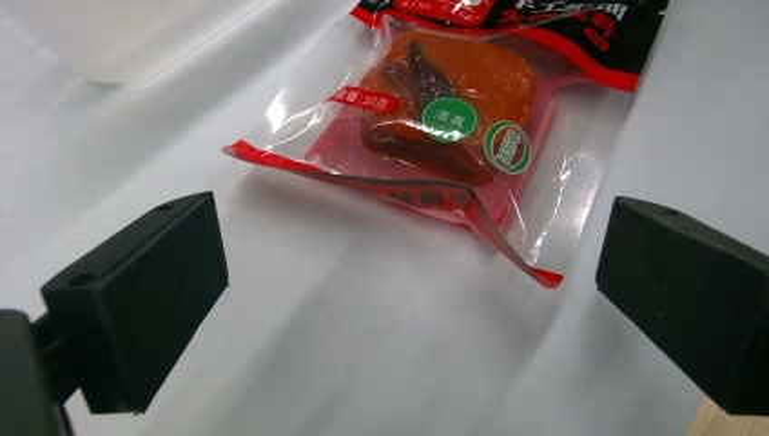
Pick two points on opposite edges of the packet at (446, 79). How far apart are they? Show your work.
True size ≈ 12.7 cm
Opposite edges: (328, 32), (609, 145)
Apparent size = √((609 - 328)² + (145 - 32)²) = 303 px
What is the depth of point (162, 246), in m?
0.070
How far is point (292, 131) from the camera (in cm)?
15.3
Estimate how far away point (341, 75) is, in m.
0.166
